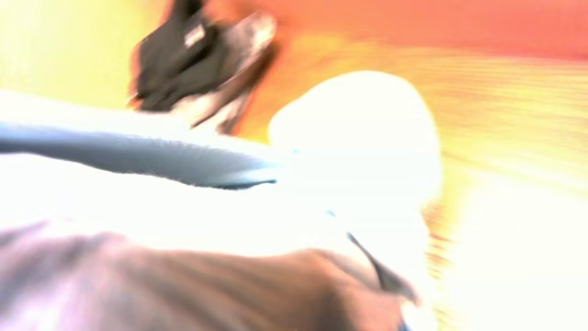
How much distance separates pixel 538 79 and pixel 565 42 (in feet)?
0.144

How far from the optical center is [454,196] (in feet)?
1.159

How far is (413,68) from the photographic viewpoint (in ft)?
1.498

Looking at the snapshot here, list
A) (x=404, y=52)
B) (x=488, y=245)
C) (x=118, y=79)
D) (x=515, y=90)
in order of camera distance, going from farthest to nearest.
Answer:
(x=118, y=79) → (x=404, y=52) → (x=515, y=90) → (x=488, y=245)

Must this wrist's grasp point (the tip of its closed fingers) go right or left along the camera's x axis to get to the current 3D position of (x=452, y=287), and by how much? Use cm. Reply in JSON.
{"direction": "right", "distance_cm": 17.2}

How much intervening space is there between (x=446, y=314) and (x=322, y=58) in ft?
1.465

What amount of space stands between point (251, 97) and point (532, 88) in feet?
1.478

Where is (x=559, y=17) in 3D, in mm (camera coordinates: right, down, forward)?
(291, -160, 321)

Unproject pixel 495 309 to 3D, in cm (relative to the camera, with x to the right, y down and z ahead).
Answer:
(20.2, 14.4, 29.2)

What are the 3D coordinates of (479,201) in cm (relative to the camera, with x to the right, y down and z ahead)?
(21.5, 4.3, 33.9)

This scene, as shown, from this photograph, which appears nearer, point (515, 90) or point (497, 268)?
point (497, 268)

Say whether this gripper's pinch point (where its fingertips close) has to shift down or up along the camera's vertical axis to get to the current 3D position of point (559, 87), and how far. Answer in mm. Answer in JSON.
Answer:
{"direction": "up", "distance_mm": 126}

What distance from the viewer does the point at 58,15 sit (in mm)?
644

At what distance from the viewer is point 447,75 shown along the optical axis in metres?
0.425

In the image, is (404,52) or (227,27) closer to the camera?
(404,52)

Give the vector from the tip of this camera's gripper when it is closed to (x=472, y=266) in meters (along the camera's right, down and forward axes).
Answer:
(0.194, 0.074, 0.221)

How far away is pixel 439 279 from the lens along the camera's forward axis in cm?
32.4

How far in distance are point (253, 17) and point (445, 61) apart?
0.360 m

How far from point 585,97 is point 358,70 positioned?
29.0 centimetres

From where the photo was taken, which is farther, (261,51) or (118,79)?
(118,79)

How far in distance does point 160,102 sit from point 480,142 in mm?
535

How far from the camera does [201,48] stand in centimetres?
53.0

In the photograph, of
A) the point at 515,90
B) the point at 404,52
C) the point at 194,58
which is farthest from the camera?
the point at 194,58

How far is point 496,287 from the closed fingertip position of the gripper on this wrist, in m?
0.305

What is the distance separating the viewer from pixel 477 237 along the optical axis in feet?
1.066

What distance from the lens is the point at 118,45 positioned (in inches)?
28.61

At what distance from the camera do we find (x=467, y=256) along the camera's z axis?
0.322 m
